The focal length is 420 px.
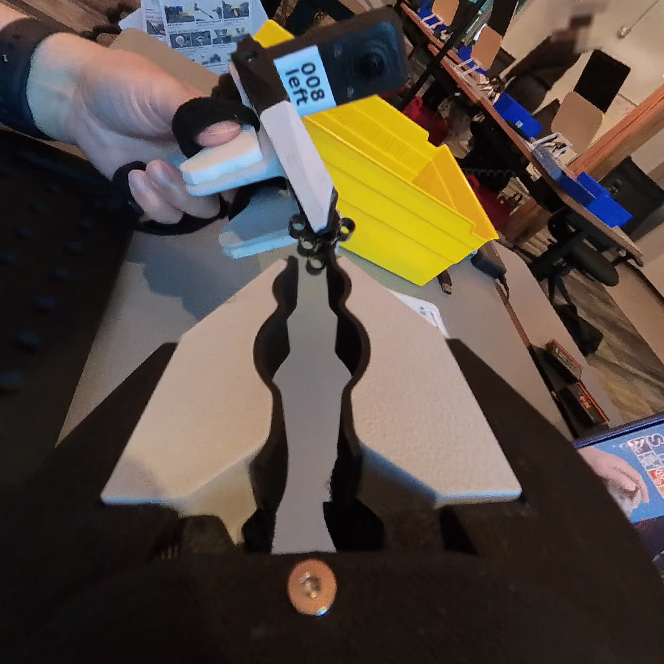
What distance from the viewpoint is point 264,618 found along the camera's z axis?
0.05 meters

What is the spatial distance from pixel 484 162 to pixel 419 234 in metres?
2.98

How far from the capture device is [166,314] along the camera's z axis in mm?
263

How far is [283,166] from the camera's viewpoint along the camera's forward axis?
0.16m

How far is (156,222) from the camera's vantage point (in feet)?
0.79

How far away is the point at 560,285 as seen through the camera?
3.07m

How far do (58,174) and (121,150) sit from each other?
5.4 centimetres

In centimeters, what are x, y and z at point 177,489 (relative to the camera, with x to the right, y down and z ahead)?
(-2.4, 2.4, 6.7)

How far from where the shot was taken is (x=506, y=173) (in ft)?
7.81

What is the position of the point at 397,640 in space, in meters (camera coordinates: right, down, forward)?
(0.007, 0.033, 0.049)

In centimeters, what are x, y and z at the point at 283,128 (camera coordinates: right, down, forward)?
(-2.0, -8.5, 16.3)

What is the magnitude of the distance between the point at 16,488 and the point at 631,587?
7.32 inches

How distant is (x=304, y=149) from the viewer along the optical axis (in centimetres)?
16.1

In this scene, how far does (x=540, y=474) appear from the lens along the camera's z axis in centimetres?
7.0

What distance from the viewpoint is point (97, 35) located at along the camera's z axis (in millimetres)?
1553
